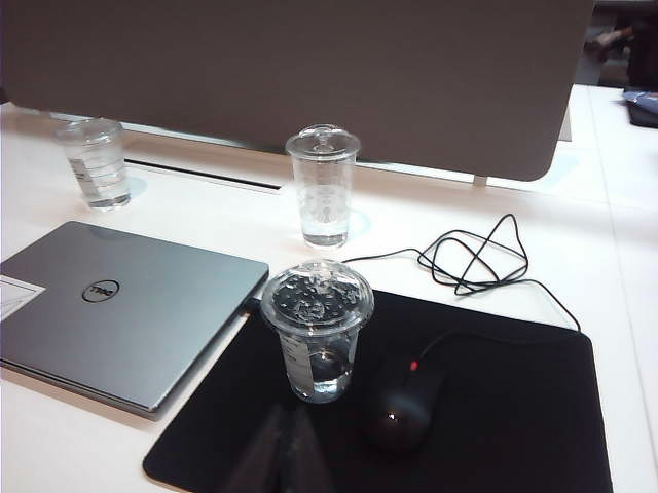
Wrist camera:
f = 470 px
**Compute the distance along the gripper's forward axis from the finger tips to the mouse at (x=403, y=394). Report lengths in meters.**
Around 0.218 meters

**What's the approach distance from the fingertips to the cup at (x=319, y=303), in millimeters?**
Around 243 millimeters

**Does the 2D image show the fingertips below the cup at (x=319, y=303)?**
Yes

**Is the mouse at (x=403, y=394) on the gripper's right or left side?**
Right

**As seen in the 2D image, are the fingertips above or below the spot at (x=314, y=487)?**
Above

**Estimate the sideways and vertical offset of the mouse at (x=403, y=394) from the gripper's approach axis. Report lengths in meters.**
Right: 0.064 meters; down: 0.242 meters

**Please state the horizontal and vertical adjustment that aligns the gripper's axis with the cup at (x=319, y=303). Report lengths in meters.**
Left: 0.009 meters; down: 0.163 meters

